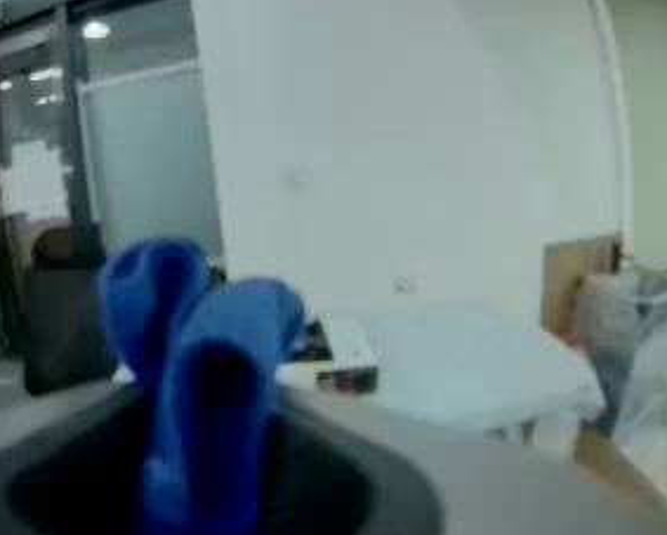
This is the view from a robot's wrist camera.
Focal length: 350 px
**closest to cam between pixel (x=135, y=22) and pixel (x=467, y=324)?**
pixel (x=467, y=324)

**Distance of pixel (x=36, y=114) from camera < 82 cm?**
no

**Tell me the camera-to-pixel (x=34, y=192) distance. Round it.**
roughly 174 cm

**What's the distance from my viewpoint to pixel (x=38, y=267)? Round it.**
roughly 108 cm

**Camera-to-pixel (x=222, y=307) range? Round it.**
roughly 9 cm

